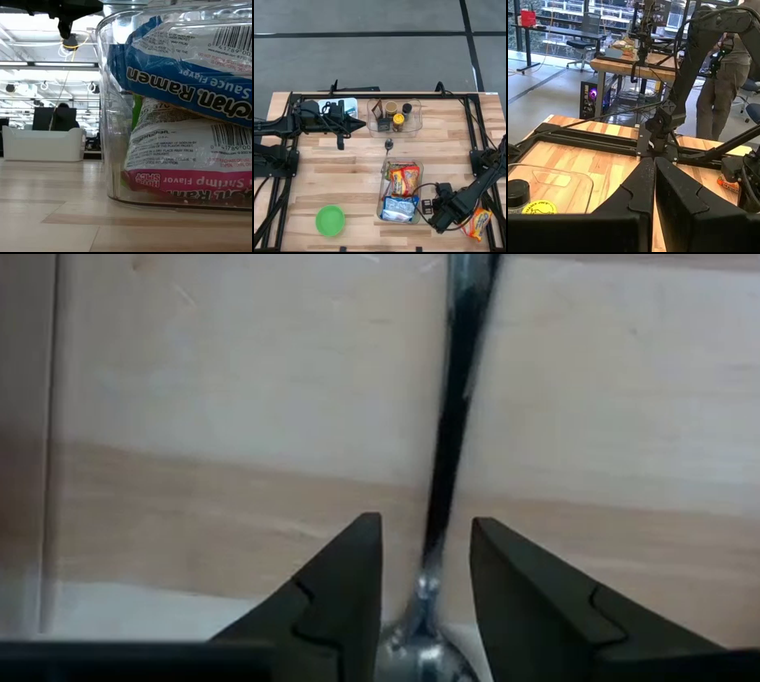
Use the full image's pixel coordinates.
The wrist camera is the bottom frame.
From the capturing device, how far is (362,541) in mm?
89

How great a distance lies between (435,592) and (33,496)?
0.109 metres

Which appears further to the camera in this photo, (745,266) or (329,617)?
(745,266)

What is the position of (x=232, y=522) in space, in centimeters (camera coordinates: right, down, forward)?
(-3.8, 1.4, 13.6)

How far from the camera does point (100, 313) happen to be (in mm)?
123

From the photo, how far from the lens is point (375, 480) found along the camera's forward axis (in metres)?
0.129

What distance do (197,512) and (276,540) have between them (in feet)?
0.070

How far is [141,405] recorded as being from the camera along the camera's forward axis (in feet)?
0.423

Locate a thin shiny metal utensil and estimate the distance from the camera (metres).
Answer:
[463,332], 0.118 metres

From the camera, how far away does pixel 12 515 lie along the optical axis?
0.462 feet

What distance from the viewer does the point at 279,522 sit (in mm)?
135

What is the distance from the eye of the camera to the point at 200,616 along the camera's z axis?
0.145 metres

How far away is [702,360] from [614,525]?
42mm

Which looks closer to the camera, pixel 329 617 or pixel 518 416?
pixel 329 617

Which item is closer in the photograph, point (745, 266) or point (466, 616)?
point (745, 266)

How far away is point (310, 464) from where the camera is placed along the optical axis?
130 millimetres

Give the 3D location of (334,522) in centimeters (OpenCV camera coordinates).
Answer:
(-1.1, 1.4, 13.3)

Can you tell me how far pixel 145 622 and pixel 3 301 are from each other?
90mm
